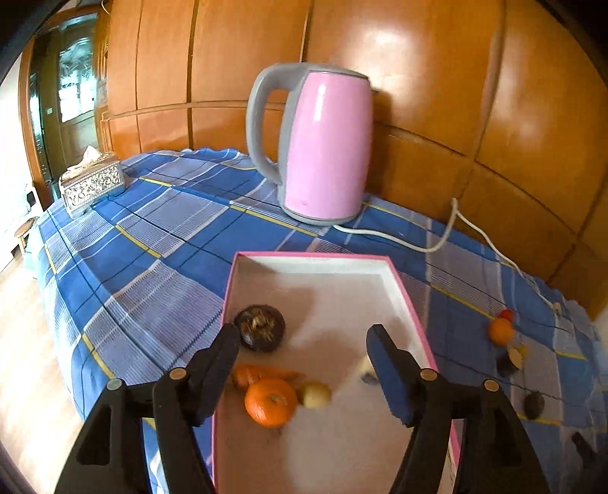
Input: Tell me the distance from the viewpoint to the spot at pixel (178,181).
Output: 448 millimetres
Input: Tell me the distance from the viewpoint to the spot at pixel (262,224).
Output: 348 millimetres
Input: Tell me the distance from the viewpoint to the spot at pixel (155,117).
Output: 595 millimetres
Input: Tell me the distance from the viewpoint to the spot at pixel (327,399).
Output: 157 millimetres
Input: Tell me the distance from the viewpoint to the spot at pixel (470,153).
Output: 331 millimetres
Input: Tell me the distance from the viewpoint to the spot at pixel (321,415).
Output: 163 millimetres
